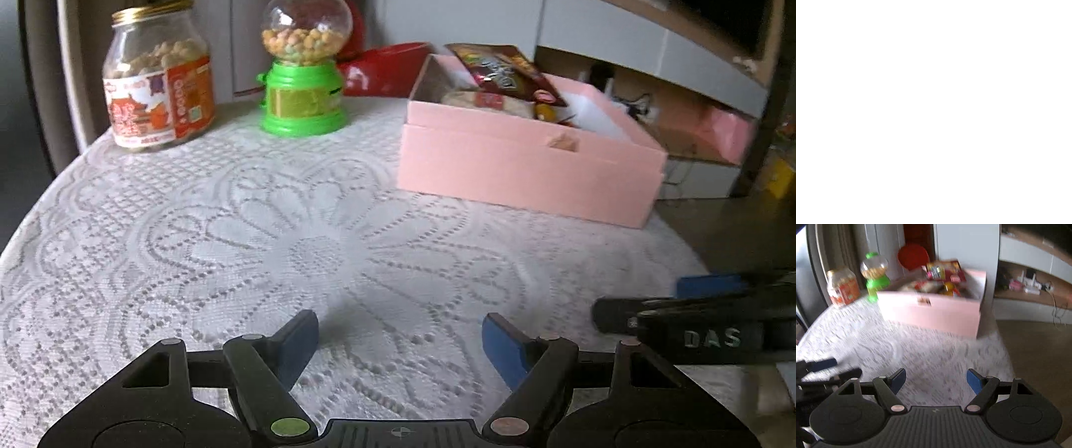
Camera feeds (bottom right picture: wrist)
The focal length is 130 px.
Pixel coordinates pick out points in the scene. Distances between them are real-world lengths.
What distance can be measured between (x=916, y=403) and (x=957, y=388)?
0.170 feet

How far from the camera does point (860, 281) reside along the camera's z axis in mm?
652

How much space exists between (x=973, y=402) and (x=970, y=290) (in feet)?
0.870

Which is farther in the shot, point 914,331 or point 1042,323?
point 1042,323

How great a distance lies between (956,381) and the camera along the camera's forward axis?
0.151m

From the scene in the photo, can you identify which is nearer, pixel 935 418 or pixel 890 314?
pixel 935 418

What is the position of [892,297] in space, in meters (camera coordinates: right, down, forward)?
(-0.079, -0.077, 0.213)

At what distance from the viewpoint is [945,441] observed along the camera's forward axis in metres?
0.037

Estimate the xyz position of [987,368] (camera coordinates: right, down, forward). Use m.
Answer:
(0.069, 0.038, 0.160)

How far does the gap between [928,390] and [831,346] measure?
0.238 meters

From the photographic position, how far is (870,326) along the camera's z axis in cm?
25.2

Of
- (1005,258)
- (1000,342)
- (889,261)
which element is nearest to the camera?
(1000,342)

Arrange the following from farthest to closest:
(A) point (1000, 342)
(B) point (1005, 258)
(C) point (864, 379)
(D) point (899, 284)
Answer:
(B) point (1005, 258)
(D) point (899, 284)
(A) point (1000, 342)
(C) point (864, 379)

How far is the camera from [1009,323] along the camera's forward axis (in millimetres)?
1084

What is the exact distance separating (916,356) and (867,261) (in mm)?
308

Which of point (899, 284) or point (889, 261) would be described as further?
point (889, 261)

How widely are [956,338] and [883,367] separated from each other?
121 millimetres

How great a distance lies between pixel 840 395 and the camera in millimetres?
59

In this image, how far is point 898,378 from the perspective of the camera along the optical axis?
0.111 meters

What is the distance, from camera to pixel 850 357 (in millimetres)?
188

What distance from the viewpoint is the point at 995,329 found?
0.217 m

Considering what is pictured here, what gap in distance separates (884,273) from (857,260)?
1.778 ft

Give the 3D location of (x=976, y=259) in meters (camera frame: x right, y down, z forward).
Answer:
(0.284, -0.562, 0.733)
